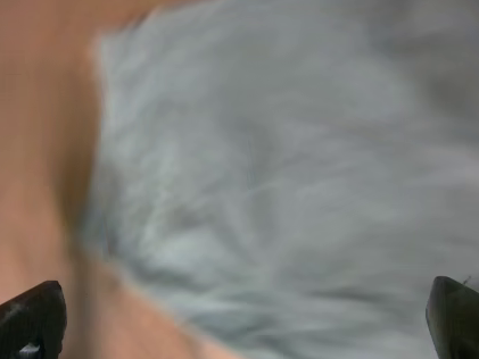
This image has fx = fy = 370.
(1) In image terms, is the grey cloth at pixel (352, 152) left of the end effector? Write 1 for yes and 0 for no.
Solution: 0
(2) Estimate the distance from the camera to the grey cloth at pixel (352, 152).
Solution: around 24.0 cm
